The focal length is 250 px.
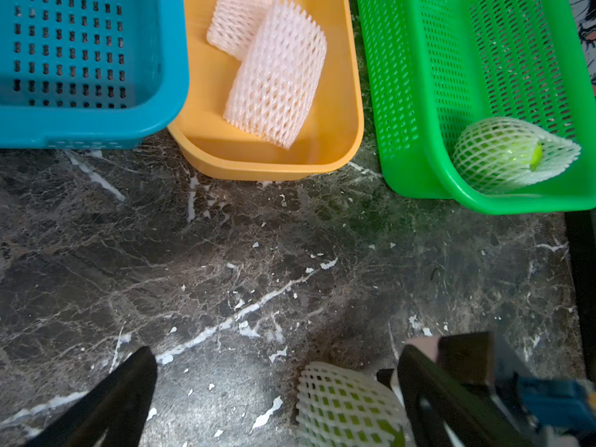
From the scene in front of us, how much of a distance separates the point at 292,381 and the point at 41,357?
19.2 cm

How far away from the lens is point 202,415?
19.7 centimetres

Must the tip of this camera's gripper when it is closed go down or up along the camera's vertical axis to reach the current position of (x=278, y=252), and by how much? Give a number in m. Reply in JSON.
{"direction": "up", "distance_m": 0.022}

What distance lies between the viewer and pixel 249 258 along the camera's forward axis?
229 mm

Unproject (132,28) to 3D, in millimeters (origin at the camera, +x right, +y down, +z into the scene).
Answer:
(-149, -164, 207)

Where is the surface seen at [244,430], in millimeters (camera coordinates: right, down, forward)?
(-45, 161, 208)

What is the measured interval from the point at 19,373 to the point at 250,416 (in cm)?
16.8

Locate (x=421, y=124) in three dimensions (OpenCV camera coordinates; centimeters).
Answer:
(9.8, -7.5, 21.1)

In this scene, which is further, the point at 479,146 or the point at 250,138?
the point at 479,146

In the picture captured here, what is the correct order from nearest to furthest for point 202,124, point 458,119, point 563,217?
point 202,124
point 458,119
point 563,217

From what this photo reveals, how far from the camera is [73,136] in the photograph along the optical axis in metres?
0.100

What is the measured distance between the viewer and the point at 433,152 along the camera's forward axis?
20.3 cm

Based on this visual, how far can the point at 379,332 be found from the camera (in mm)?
275

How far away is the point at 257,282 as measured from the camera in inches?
9.02

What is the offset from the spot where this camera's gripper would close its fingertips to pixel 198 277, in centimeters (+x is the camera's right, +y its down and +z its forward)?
(-7.7, -0.5, 11.3)

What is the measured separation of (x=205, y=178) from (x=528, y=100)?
42.0 cm

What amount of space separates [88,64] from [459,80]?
45.9cm

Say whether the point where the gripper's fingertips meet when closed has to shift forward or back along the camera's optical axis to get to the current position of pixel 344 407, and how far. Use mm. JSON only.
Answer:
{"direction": "forward", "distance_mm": 96}

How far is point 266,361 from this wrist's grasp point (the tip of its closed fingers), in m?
0.144

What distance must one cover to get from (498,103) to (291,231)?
0.354 metres

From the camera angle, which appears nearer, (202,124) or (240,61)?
(202,124)

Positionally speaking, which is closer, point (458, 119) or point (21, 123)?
point (21, 123)

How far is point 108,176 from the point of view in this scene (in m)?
0.190

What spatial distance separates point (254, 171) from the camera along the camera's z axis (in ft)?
0.580

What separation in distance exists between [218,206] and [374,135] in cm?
20.5

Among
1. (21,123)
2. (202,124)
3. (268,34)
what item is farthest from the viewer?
(202,124)

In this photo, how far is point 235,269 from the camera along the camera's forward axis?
0.222 metres
